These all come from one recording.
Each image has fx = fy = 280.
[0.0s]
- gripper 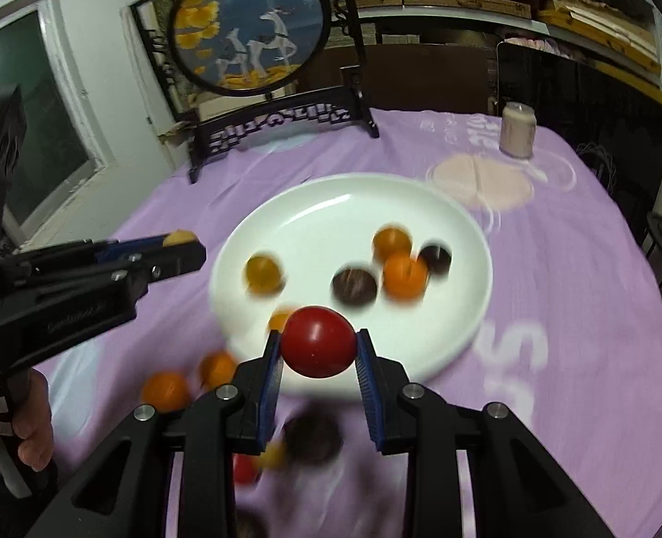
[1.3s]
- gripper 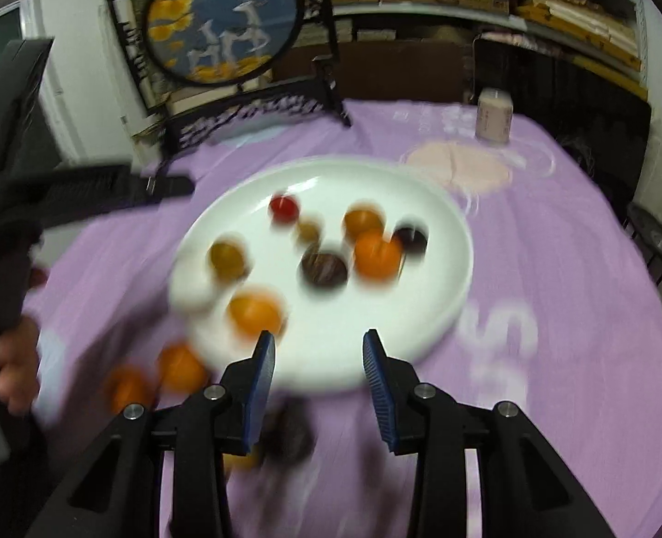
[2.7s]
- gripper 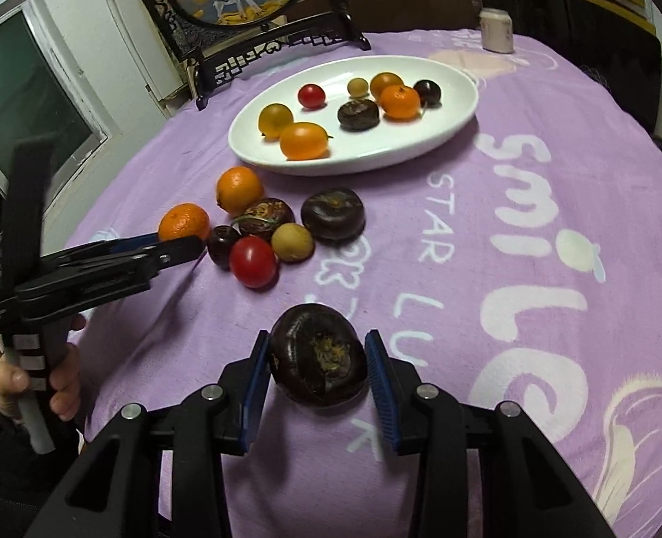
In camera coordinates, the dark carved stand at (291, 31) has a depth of 45.2 centimetres.
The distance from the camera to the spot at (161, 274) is 21.2 centimetres.
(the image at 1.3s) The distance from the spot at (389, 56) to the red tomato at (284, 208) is 103.0 centimetres.
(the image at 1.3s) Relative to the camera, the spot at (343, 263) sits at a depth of 21.5 centimetres.
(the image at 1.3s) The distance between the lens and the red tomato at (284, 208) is 27.0 centimetres.
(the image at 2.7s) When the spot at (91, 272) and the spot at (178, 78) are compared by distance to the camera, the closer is the spot at (91, 272).
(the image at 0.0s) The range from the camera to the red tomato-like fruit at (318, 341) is 10.6 centimetres.
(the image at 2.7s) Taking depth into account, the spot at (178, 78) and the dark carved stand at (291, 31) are 120.5 centimetres apart.
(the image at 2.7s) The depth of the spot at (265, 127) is 25.5 centimetres.
